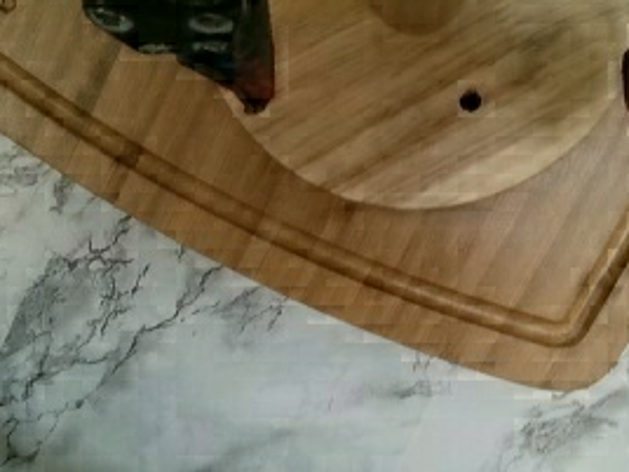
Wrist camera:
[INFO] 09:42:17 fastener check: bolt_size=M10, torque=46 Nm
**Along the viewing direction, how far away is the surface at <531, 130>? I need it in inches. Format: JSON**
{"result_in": 9.0}

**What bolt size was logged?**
The logged bolt size was M10.

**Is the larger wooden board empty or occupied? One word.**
Occupied

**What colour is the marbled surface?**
White with grey veins

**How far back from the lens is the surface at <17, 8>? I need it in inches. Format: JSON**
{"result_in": 10.5}

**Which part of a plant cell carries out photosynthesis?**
The chloroplast

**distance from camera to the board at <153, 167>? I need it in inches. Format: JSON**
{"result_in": 10.5}

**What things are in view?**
Grooved wooden board, round wooden piece, dark object, marbled surface

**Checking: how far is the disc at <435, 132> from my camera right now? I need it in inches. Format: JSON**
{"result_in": 9.1}

